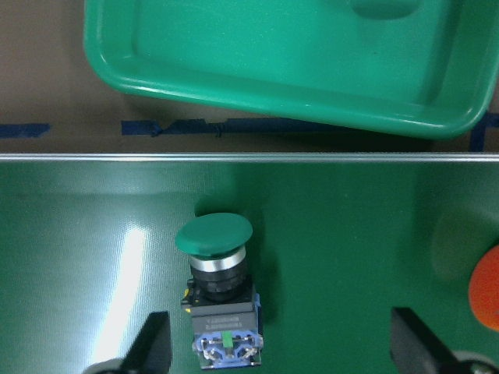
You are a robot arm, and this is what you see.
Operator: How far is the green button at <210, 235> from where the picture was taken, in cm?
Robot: Approximately 17.9 centimeters
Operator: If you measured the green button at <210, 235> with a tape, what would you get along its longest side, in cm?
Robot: Approximately 3.9 centimeters
